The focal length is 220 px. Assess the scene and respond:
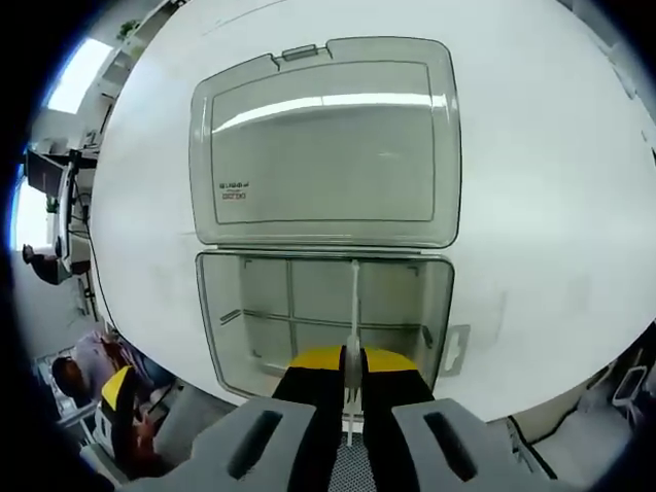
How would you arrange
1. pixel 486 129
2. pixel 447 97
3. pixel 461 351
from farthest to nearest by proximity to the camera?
pixel 486 129, pixel 461 351, pixel 447 97

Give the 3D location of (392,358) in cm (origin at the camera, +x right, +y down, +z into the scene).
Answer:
(3.0, 5.3, 8.9)

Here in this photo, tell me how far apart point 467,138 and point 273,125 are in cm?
14.3

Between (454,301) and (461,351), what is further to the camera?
(454,301)

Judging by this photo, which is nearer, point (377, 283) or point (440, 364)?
point (440, 364)

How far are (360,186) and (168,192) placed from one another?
0.231 metres

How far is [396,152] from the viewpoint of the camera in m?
0.101

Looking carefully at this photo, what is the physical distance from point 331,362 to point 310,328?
0.272 ft

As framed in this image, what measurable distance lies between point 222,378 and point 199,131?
7.47 inches

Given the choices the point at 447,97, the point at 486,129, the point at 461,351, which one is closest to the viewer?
the point at 447,97

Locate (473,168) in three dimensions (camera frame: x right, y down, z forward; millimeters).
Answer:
(110, -61, 131)

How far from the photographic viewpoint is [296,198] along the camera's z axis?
0.123 metres

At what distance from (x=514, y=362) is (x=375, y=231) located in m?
0.191

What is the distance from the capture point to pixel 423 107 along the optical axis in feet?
0.290

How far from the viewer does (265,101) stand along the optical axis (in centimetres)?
10.6

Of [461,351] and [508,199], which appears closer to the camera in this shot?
[461,351]

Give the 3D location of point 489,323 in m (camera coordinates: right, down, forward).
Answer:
(0.131, 0.064, 0.133)

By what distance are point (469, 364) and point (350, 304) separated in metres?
0.121

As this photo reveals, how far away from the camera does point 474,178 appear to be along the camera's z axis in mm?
131

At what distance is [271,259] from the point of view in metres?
0.169

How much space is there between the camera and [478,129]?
126 millimetres

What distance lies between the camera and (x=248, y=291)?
177 mm

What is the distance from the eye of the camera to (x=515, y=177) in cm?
12.1
